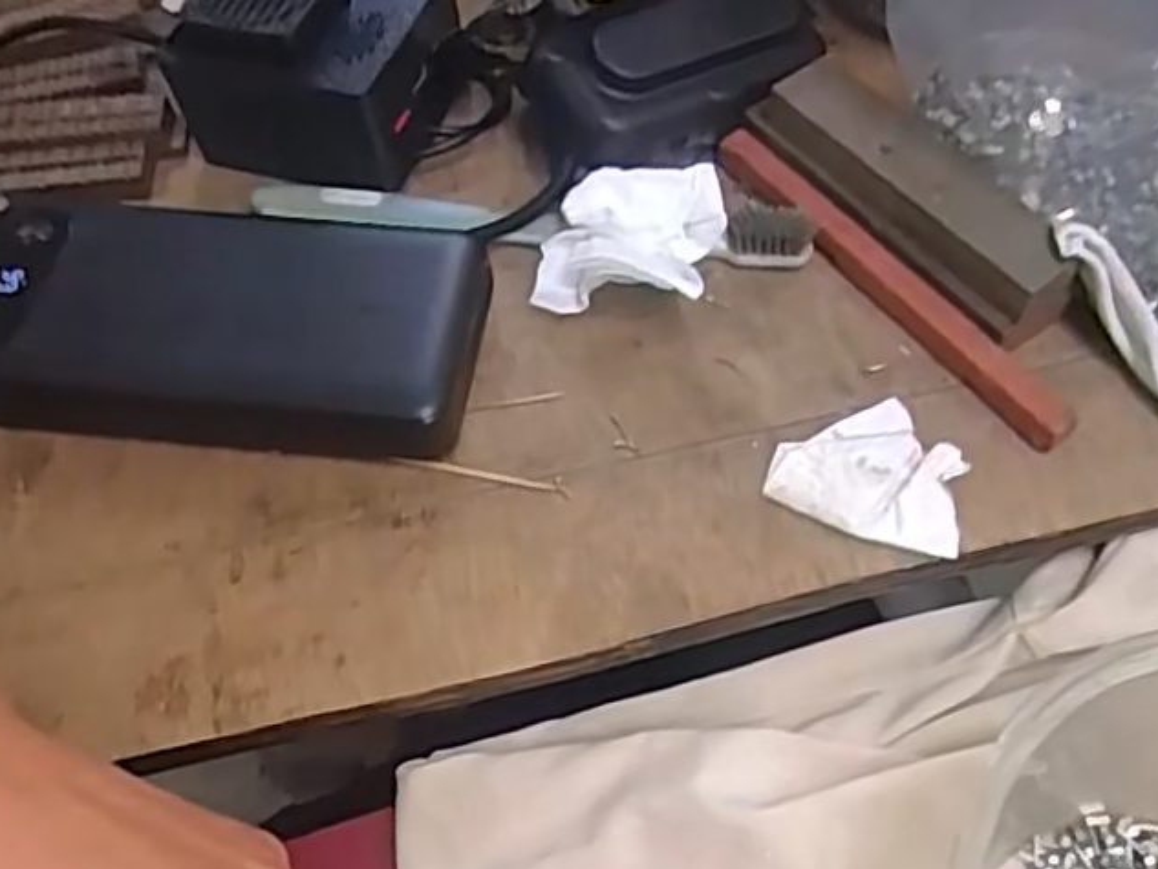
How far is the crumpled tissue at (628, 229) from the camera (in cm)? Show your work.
Endpoints: (544, 241), (723, 240)
Physical span ≈ 5.6 cm
Span in the image = √((723 − 544)² + (241 − 240)²) = 179 px
Focal length ≈ 1070 px
Distance = focal length × physical span ÷ span in the image = 1070 × 5.6 ÷ 179 = 33.5 cm
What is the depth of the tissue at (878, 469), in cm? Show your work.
Endpoints: (762, 487), (960, 536)
Physical span ≈ 5.8 cm
Span in the image = √((960 − 762)² + (536 − 487)²) = 204 px
Distance = focal length × physical span ÷ span in the image = 1070 × 5.8 ÷ 204 = 30.4 cm
